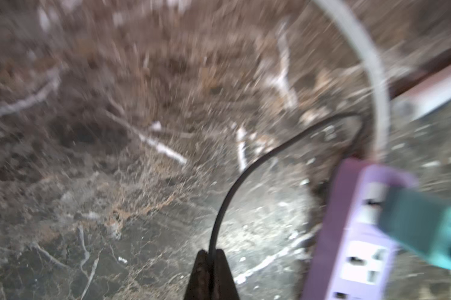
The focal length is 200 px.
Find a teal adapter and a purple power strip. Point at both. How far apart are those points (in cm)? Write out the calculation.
Teal adapter: pixel (434, 228), depth ≈ 13.0 cm
Purple power strip: pixel (354, 257), depth ≈ 17.3 cm
Gap in the image plane ≈ 4.5 cm
Depth gap = 17.3 - 13.0 = 4.3 cm
Distance = sqrt(gap in the image plane^2 + depth gap^2) = sqrt(4.5^2 + 4.3^2) = 6.2 cm
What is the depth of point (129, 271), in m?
0.198
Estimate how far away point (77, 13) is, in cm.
17.5
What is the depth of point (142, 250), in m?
0.197
